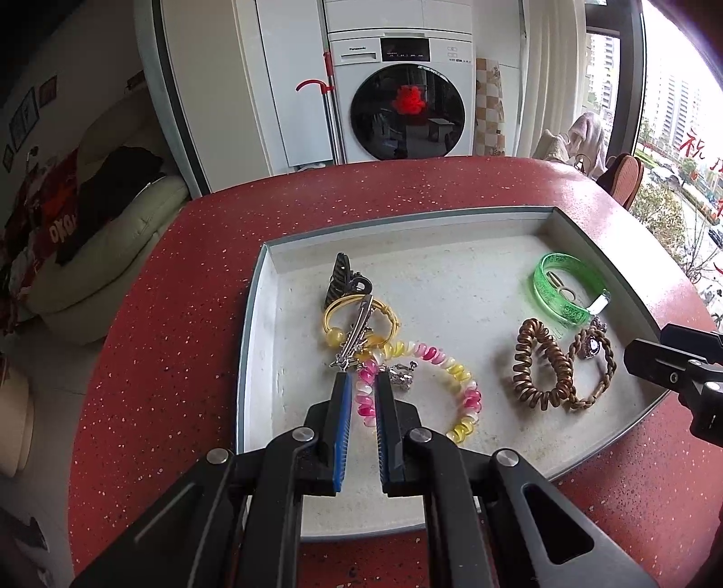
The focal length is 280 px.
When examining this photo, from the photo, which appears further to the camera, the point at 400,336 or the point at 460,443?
the point at 400,336

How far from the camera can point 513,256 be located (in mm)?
225

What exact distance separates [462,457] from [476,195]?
325 mm

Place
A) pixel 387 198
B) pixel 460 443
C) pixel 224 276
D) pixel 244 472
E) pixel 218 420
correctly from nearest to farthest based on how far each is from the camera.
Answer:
pixel 244 472, pixel 460 443, pixel 218 420, pixel 224 276, pixel 387 198

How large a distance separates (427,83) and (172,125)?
0.994 metres

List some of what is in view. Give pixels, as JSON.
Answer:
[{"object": "yellow beaded ring bracelet", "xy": [335, 338]}]

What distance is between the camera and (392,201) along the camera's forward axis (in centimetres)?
31.0

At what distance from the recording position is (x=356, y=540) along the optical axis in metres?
0.107

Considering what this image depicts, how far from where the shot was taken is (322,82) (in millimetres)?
699

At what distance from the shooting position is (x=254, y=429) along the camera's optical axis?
0.430 feet

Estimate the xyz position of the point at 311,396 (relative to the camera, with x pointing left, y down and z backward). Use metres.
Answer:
(0.032, 0.054, -0.163)

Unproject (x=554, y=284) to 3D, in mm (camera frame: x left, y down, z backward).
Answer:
(-160, -21, -195)

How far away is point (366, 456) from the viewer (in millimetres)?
137

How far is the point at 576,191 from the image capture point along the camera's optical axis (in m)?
0.324

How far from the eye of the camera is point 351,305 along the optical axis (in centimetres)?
20.0

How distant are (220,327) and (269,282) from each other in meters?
0.058

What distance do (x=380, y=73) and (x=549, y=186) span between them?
90.7 cm

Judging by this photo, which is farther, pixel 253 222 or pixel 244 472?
pixel 253 222
